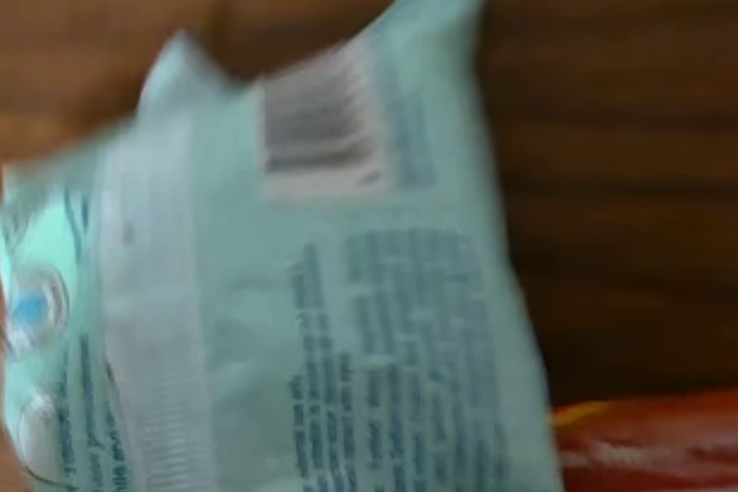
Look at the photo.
the barcode breadth:
1.4cm.
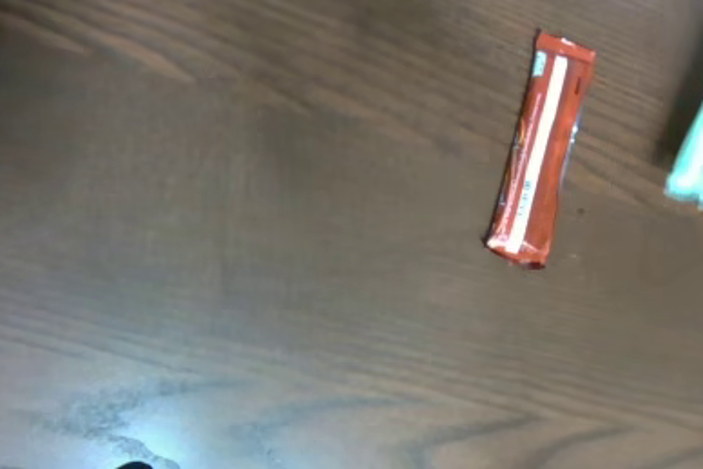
the orange snack packet breadth:
4.4cm.
